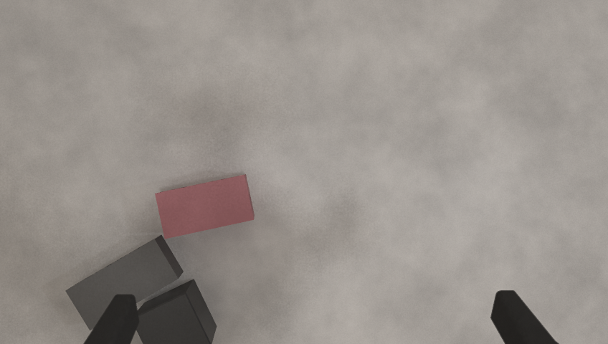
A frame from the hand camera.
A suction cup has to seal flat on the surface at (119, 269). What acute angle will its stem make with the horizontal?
90 degrees.
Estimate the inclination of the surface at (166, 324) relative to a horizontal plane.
0 degrees.
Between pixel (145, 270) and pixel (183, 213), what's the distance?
5.1 centimetres.
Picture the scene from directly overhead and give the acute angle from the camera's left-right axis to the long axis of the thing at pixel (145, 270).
30 degrees.
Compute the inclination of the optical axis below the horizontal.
85 degrees.
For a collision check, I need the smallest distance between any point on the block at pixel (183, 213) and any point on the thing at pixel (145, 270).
0.8 centimetres.
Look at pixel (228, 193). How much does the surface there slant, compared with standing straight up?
90 degrees.
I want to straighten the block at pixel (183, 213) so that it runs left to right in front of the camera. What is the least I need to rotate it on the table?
12 degrees.
